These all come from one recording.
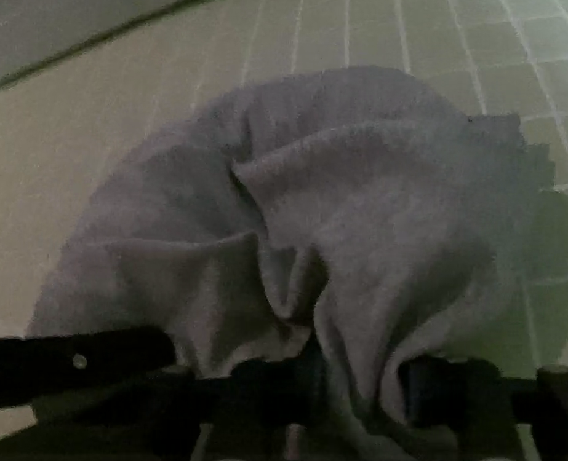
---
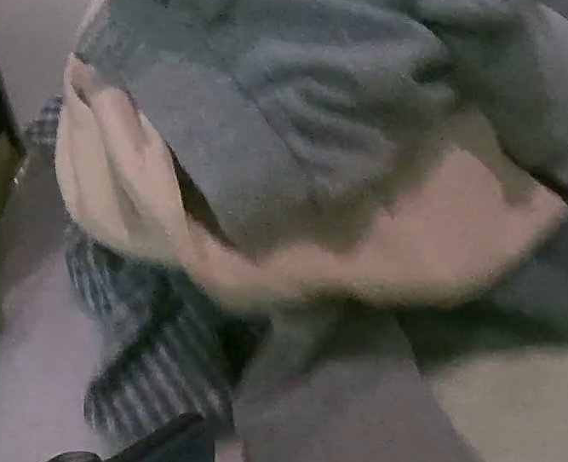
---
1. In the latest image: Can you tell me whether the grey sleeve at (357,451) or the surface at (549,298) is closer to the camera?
the grey sleeve at (357,451)
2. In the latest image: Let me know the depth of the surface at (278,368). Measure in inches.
11.2 in
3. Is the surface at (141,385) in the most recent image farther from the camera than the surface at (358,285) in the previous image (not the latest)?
yes
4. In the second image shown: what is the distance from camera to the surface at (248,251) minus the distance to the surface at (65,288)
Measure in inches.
-4.7 in
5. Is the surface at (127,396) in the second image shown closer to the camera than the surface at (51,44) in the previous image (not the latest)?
yes
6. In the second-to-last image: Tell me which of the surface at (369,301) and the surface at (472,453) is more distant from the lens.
the surface at (369,301)
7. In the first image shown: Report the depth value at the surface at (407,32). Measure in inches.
10.9 in
